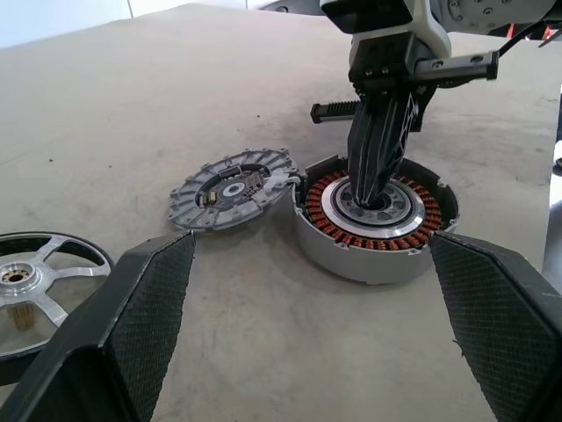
1. Looking at this photo, what's the depth of the spot at (161, 108) (centimeters)? Return JSON.
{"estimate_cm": 37.5}
2. ok so the spot at (169, 140) and the spot at (342, 229), which one is further away from the camera in this shot
Return JSON.
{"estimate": "spot at (169, 140)"}
3. Need depth of the spot at (332, 110) from the camera. [centimeters] Return JSON.
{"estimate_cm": 22.8}
4. Range to the spot at (198, 123) (centimeters)? Return JSON.
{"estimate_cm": 34.5}
